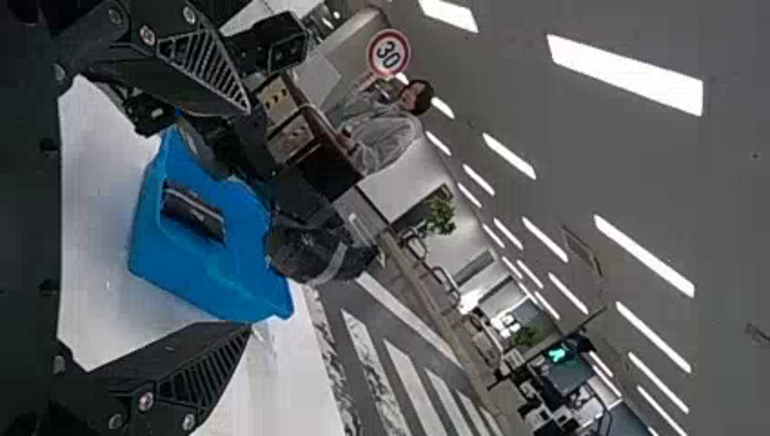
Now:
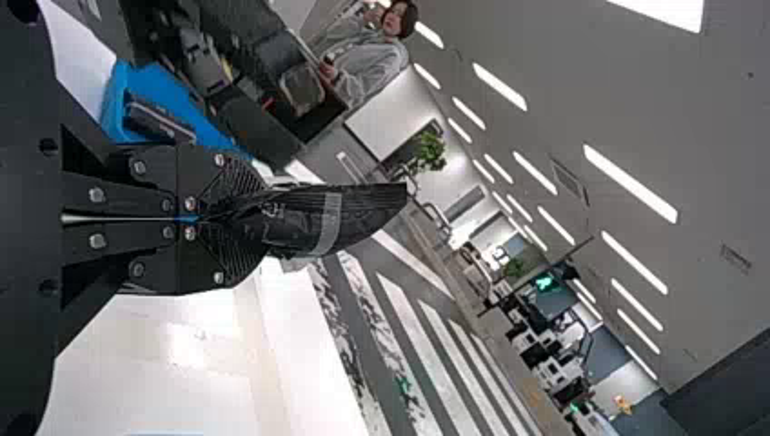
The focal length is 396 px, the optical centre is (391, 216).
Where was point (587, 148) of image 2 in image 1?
[598, 218]
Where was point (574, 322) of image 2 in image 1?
[591, 398]
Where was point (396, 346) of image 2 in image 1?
[402, 421]
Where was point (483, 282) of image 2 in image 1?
[494, 351]
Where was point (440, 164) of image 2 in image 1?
[449, 228]
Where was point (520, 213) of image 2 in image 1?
[530, 279]
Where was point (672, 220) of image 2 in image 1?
[690, 294]
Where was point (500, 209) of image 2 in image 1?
[510, 274]
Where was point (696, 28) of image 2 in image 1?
[697, 111]
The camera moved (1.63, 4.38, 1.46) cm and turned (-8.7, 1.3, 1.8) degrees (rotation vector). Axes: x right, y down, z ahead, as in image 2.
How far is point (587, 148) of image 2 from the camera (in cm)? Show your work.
Match in image 1: (598, 218)
Lens distortion: small
Corrected for the turn = (598, 218) rotated by (8.7, -1.3, -1.8) degrees = (588, 151)
Parallax in y = 151 − 148 = 3 px, too small to triangulate
Depth ≈ 453.1 cm
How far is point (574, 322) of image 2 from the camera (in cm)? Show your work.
Match in image 1: (591, 398)
Lens distortion: small
Corrected for the turn = (591, 398) rotated by (8.7, -1.3, -1.8) degrees = (574, 322)
Parallax in x = 574 − 574 = 0 px, too small to triangulate
Depth ≈ 915.1 cm
